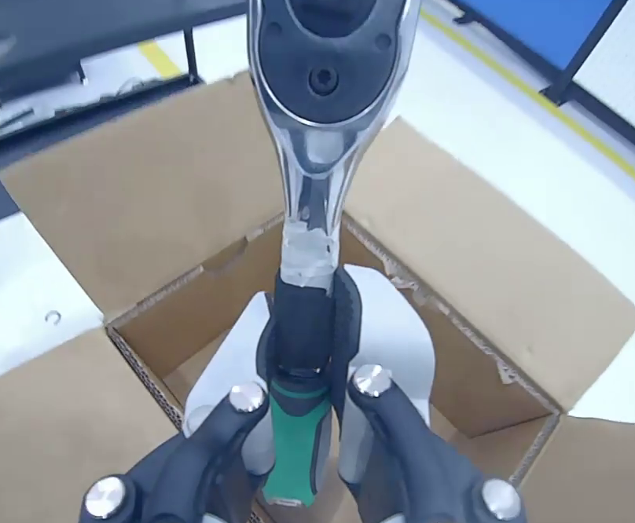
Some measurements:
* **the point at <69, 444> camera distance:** 22.9 centimeters
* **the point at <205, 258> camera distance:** 33.1 centimeters
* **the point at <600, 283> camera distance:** 33.9 centimeters
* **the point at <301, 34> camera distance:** 8.5 centimeters
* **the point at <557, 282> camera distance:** 34.1 centimeters
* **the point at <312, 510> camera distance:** 36.6 centimeters
